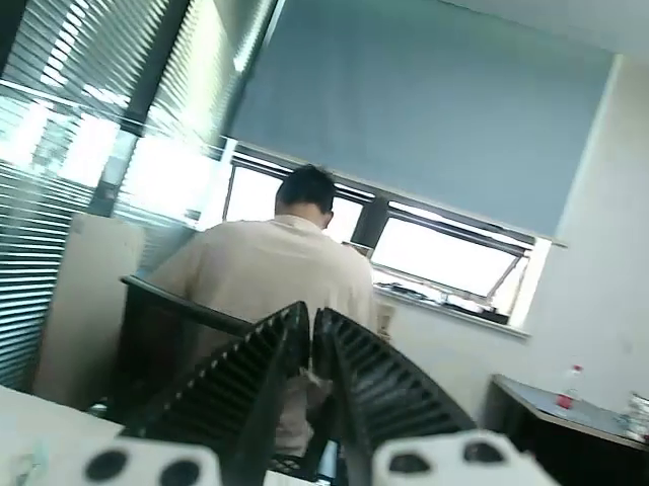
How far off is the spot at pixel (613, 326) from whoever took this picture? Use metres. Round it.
2.33

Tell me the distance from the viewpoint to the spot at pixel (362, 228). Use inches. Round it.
90

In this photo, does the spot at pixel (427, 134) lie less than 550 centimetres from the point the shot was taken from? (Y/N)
Y

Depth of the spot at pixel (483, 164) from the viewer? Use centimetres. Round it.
229

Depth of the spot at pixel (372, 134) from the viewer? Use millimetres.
2276

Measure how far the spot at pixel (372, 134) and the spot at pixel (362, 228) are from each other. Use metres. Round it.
0.47

